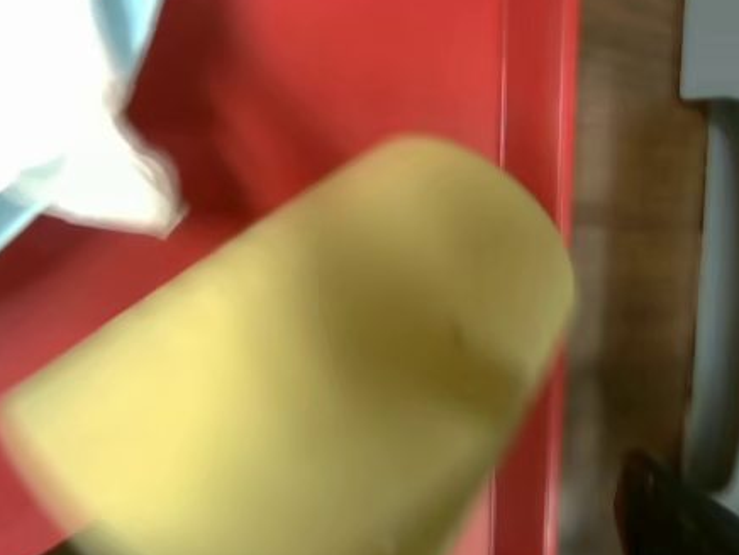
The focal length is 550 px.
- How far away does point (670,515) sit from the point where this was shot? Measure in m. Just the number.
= 0.071
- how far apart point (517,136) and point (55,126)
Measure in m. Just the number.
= 0.118
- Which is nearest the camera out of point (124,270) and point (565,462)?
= point (124,270)
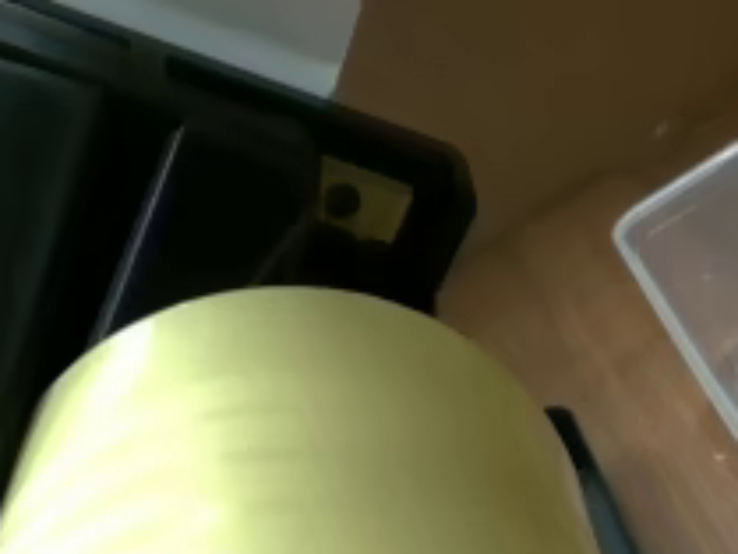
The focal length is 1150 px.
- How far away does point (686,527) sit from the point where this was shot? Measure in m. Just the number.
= 0.560
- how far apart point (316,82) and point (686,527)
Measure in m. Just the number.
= 0.450
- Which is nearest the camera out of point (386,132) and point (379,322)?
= point (379,322)
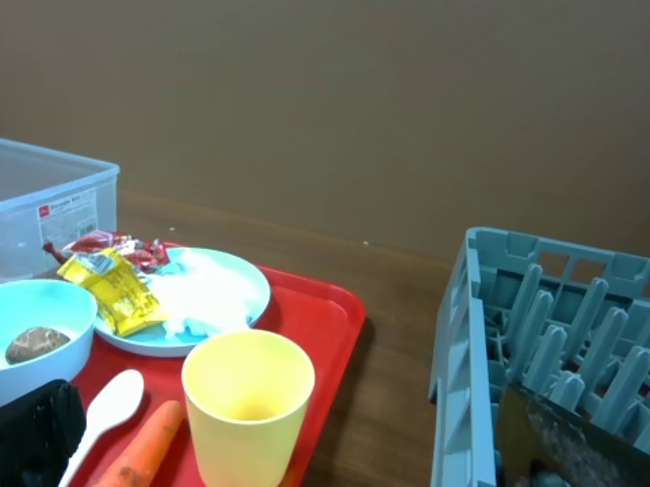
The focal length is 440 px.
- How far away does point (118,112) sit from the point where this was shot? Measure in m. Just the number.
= 0.690
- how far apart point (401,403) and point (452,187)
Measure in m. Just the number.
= 0.322
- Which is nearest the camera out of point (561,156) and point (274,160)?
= point (561,156)
